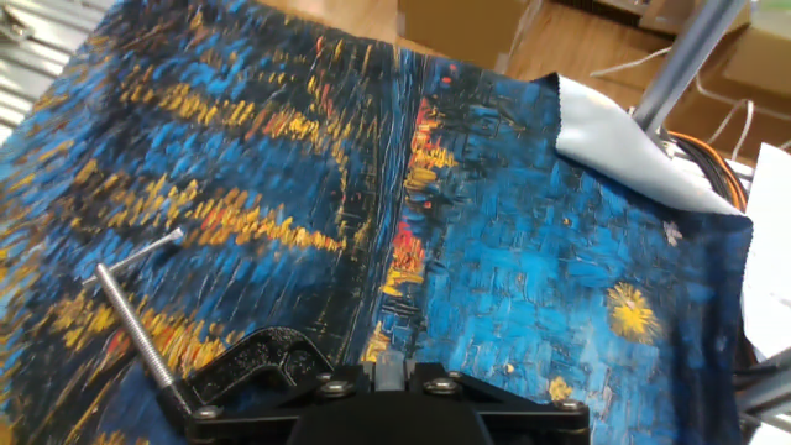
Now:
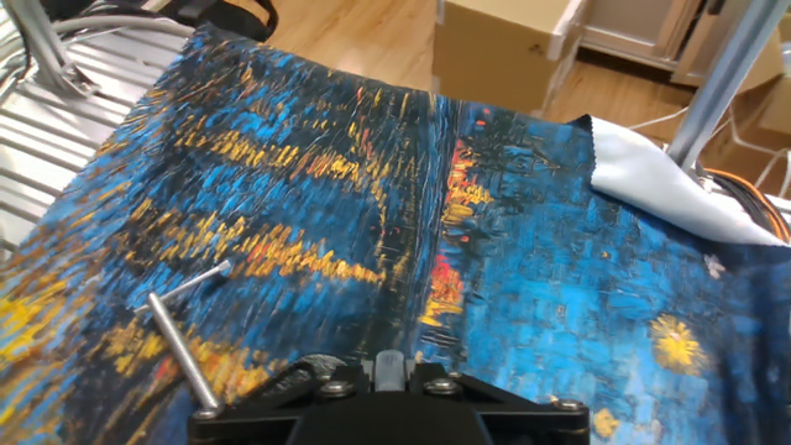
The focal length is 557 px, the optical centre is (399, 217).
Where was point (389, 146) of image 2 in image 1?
[351, 104]
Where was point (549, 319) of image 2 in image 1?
[508, 288]
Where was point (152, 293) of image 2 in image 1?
[101, 264]
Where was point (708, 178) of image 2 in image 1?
[672, 142]
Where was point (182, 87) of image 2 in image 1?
[126, 33]
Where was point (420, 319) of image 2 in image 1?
[381, 289]
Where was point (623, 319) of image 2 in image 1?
[581, 287]
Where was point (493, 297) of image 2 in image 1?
[455, 265]
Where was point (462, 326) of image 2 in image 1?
[423, 296]
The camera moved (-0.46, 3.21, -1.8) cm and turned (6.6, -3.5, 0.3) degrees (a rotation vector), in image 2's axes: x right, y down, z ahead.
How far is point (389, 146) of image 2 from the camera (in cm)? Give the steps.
Same point in image 1: (351, 104)
Lens distortion: small
Without the rotation = (351, 104) rotated by (-6.6, 3.5, -0.3) degrees = (385, 170)
Parallax in y = 170 - 146 = 24 px
Pixels from centre = 170 - 217 = -47 px
Depth = (focal length × move down - pixels from centre × move ahead) / parallax = (557 × 3.21 - (-47) × (-1.8)) / 24 = (1787.97 - 84.6) / 24 = 1703.37 / 24 = 71.0 cm
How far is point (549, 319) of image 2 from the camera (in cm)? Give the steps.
Same point in image 1: (508, 288)
Lens distortion: small
Without the rotation = (508, 288) rotated by (-6.6, 3.5, -0.3) degrees = (547, 355)
Parallax in y = 355 - 319 = 36 px
Pixels from centre = 355 - 217 = 138 px
Depth = (focal length × move down - pixels from centre × move ahead) / parallax = (557 × 3.21 - 138 × (-1.8)) / 36 = (1787.97 - (-248.4)) / 36 = 2036.37 / 36 = 56.6 cm
